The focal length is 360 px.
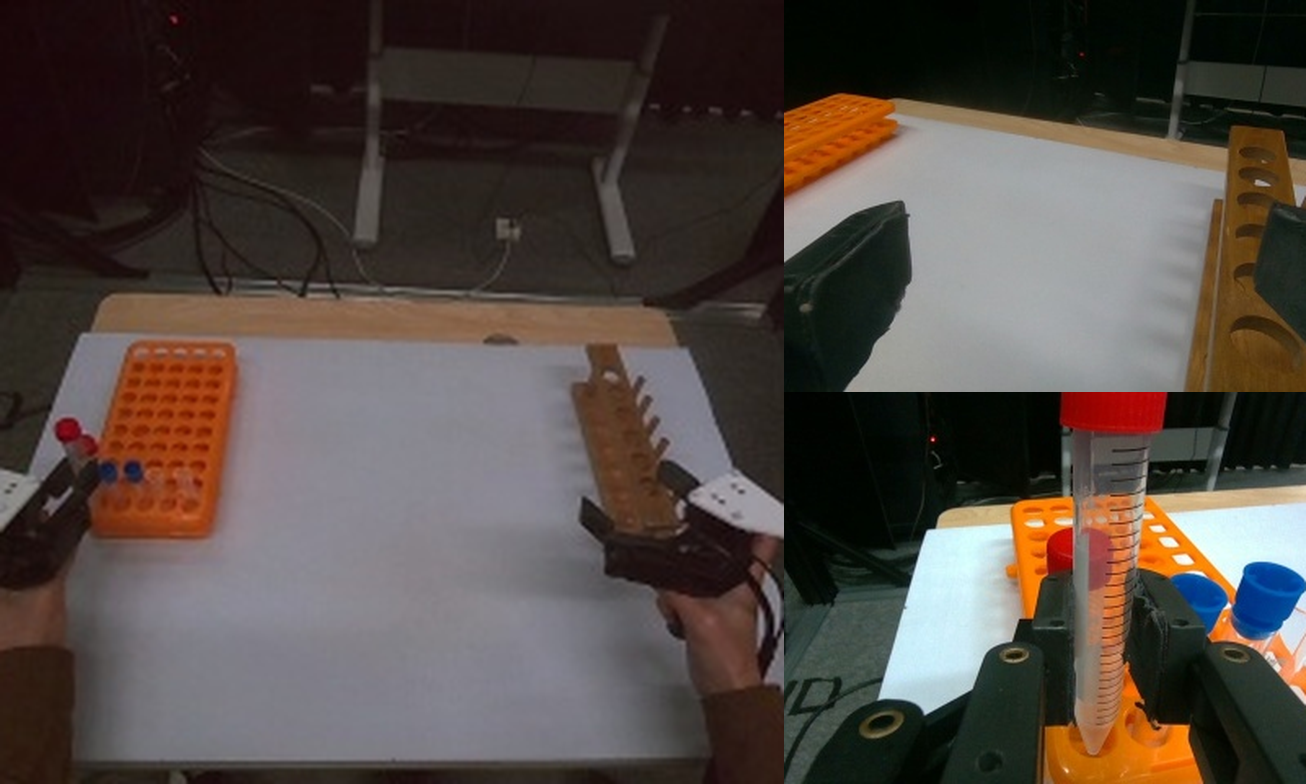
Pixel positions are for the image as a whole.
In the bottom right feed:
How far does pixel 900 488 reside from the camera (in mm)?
1324

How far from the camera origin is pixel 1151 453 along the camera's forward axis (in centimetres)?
170.2

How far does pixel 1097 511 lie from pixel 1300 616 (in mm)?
94

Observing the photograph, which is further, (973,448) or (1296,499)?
(973,448)

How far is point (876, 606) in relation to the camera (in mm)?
1268

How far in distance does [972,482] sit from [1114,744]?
6.849ft

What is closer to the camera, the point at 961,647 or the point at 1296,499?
the point at 961,647

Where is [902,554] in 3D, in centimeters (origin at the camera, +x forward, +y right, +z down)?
(147.2, -57.3, -13.5)

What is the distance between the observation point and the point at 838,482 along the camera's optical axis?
1222 millimetres

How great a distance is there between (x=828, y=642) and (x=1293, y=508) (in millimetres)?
1243

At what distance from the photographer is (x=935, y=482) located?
1.417 metres

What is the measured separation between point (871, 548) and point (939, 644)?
1.284 meters

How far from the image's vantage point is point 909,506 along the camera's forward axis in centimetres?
136.5

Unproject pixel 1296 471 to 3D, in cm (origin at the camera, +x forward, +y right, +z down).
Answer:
(223.2, 167.8, -77.8)

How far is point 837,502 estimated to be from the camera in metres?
1.251

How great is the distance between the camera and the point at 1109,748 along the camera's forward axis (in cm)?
12.8

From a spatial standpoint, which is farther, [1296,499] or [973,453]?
[973,453]
